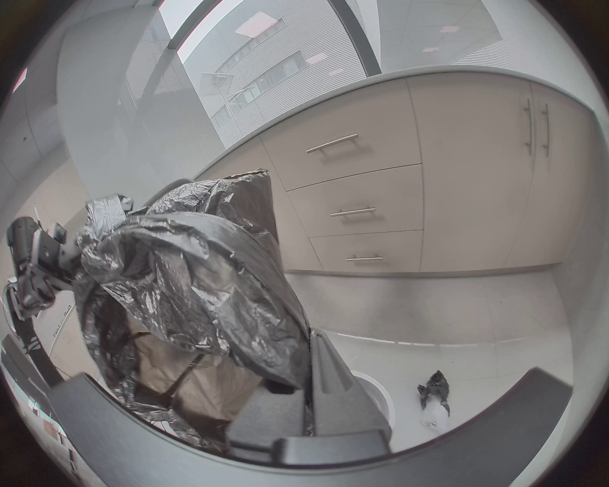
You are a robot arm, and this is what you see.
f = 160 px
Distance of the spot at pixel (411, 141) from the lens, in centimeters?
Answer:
Looking through the camera, the spot at pixel (411, 141) is about 32.5 cm away.
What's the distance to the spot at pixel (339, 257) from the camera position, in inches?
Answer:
The spot at pixel (339, 257) has a depth from the camera of 28.5 in.
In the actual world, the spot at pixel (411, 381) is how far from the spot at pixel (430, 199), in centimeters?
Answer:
A string stretched from the spot at pixel (411, 381) to the spot at pixel (430, 199) would measure 60.3 cm.
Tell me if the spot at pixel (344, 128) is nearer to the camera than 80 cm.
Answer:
yes
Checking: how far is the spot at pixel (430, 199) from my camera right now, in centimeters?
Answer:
From where the picture was taken, the spot at pixel (430, 199) is about 40.0 cm away.
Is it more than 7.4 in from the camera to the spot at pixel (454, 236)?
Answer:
yes
